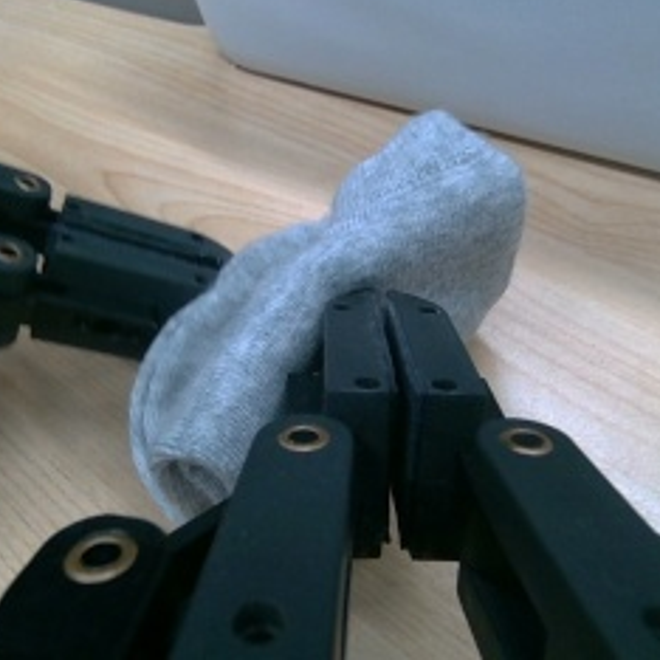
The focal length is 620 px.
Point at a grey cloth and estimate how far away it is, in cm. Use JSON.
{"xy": [418, 229], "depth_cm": 8.9}
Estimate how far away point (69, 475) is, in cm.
13.9
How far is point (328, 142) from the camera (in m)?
0.20
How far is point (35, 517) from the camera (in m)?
0.13
